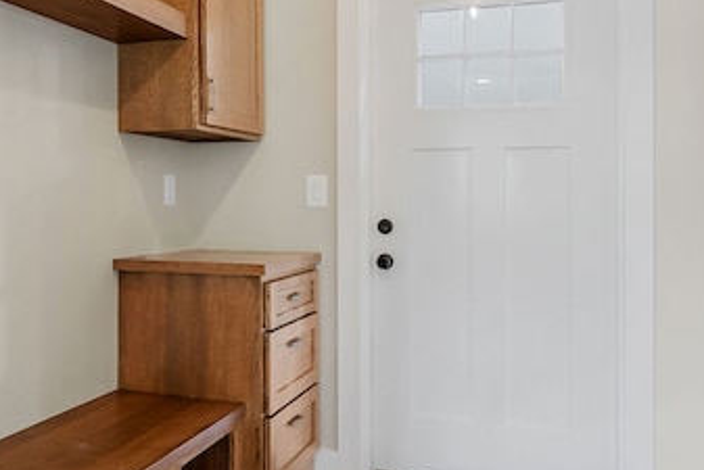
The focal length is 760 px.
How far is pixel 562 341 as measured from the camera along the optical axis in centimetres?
287

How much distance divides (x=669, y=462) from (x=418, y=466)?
2.82 ft

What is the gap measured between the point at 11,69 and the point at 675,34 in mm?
2111

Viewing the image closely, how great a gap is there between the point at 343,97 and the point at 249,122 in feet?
1.22

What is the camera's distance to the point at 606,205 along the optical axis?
9.20ft

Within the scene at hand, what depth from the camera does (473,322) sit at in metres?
2.94

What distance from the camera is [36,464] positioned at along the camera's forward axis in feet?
5.76

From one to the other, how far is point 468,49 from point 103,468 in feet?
6.50

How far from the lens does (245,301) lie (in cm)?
236

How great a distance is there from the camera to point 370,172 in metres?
2.99

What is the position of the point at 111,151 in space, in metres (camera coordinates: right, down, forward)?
(-0.80, -0.28, 2.45)

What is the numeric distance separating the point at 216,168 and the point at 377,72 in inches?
29.2

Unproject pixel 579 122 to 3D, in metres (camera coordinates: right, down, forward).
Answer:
(0.79, -0.40, 2.81)

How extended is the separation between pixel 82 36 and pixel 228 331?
1036 mm

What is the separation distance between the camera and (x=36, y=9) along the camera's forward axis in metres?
2.00

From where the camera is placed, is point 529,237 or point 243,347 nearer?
point 243,347

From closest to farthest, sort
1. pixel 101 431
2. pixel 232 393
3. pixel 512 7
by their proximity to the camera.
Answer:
pixel 101 431
pixel 232 393
pixel 512 7

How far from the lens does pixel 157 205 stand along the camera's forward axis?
276cm

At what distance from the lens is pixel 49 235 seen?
2123mm

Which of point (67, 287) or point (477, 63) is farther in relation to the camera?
point (477, 63)

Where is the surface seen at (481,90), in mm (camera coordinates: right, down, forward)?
(471, -538, 2892)

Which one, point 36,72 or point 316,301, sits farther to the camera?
point 316,301

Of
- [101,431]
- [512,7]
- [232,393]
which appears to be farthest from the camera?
[512,7]
